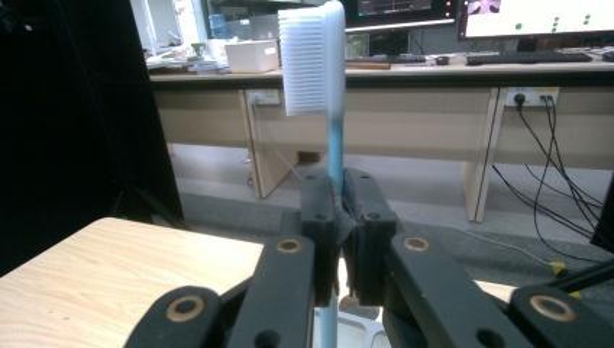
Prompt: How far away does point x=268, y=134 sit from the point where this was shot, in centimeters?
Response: 173

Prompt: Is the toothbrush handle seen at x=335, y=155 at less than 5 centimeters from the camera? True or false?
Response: false

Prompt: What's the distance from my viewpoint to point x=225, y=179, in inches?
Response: 88

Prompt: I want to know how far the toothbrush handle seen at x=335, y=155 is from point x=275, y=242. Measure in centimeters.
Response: 4

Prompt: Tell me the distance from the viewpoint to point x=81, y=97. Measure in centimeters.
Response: 127

